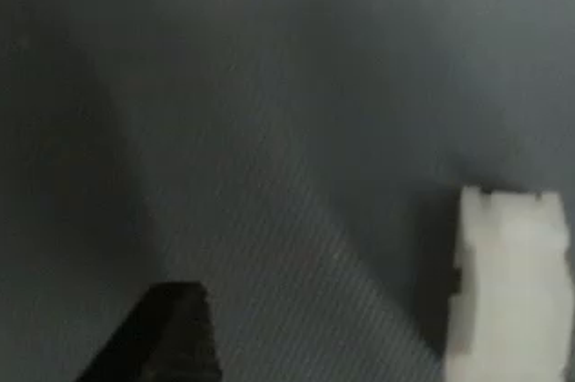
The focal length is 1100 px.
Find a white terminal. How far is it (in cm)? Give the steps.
Pixel: (506, 331)
Opposite edges: (447, 332), (570, 344)
Size in pixels = sqrt((570 - 447)**2 + (344 - 332)**2) = 124 px
Real size ~ 1.2 cm
Depth = focal length * real size / size in pixels = 1100 * 1.2 / 124 = 10.6 cm
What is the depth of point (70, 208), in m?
0.13
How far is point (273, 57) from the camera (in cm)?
12.5
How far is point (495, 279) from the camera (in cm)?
10.9
